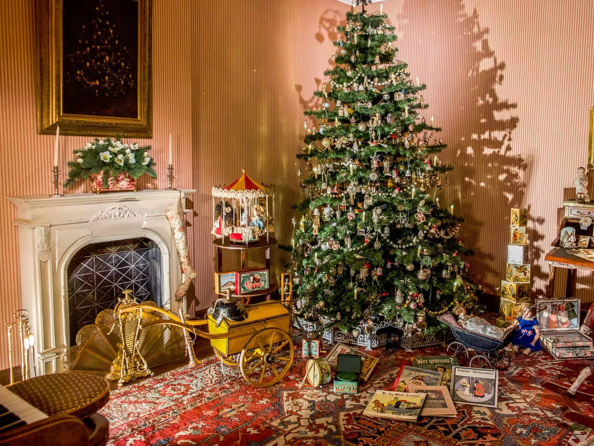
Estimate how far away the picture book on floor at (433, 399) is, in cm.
400.4
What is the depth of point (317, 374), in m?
4.28
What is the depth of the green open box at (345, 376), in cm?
432.8
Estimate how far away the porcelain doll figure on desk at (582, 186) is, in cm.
571.1
